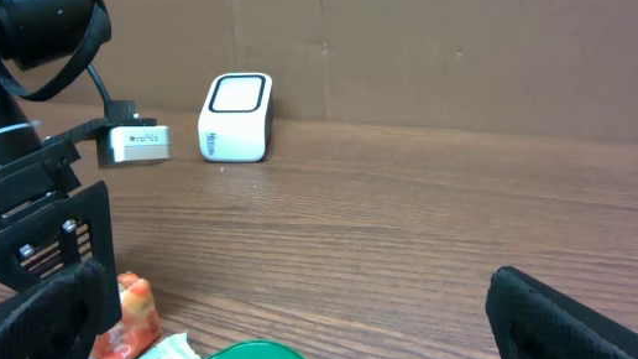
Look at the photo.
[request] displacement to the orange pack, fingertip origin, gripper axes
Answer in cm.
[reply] 11.4 left, 16.3 down and 12.0 forward
